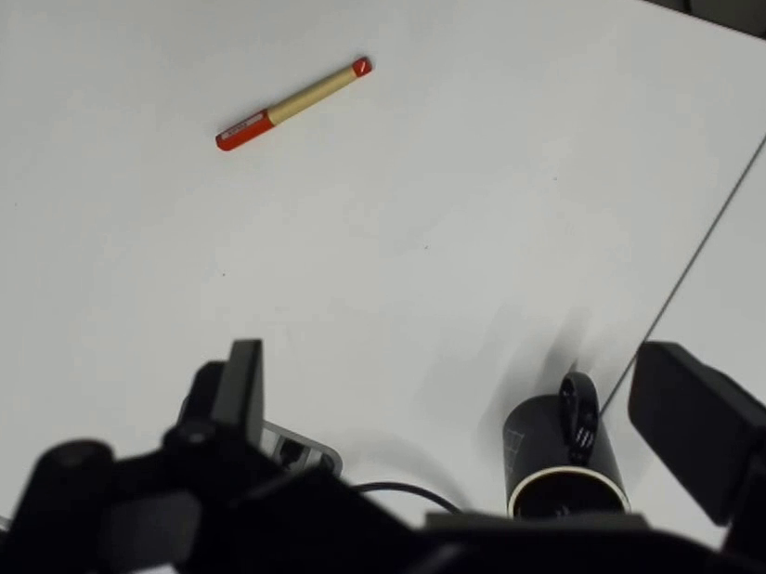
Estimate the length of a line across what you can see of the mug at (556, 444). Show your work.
Physical span: about 7.8 cm
Opposite edges: (503, 449), (608, 440)
Span in the image = sqrt((608 - 503)^2 + (449 - 440)^2) = 105 px
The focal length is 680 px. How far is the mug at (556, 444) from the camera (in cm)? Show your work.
Distance from the camera = focal length * physical span / span in the image = 680 * 7.8 / 105 = 50.5 cm
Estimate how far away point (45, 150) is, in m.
0.590
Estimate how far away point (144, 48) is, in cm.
53.8
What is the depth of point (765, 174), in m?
0.473
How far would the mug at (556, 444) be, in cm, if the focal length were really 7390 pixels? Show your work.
Distance from the camera = focal length * physical span / span in the image = 7390 * 7.8 / 105 = 549.0 cm
